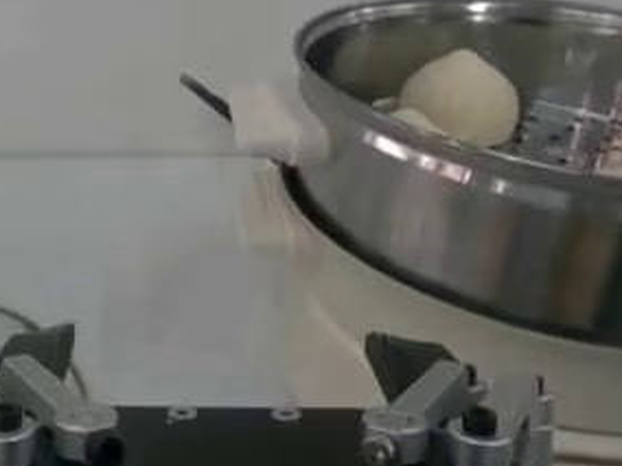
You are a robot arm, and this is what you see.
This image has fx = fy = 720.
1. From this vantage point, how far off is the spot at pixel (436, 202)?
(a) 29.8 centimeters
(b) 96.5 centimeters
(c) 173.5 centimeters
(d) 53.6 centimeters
(a)
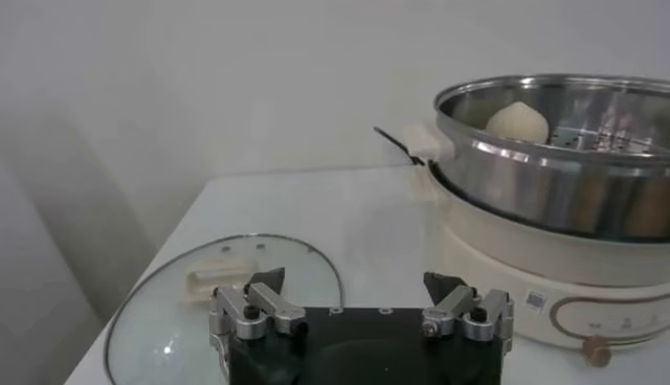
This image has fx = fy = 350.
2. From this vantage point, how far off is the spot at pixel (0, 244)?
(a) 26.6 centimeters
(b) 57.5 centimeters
(b)
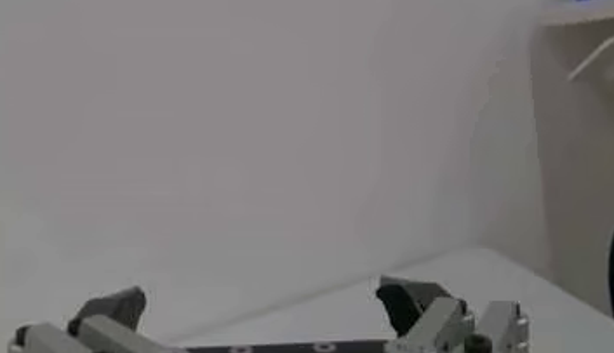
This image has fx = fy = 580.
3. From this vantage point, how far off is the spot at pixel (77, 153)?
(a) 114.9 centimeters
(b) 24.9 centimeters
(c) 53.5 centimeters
(c)
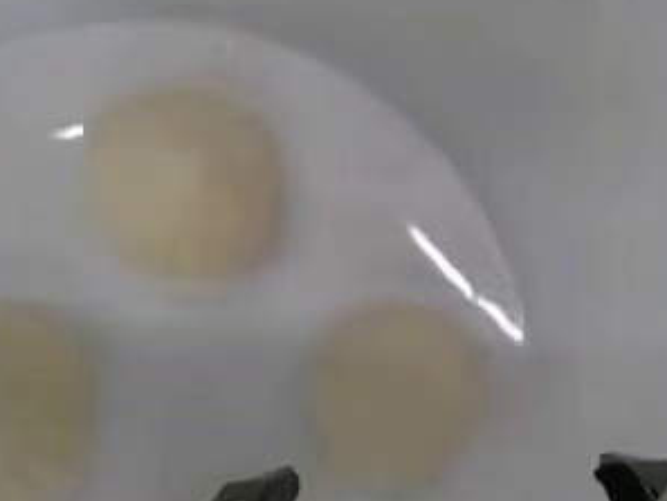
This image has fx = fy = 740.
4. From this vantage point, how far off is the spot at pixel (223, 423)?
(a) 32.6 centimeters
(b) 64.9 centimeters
(a)
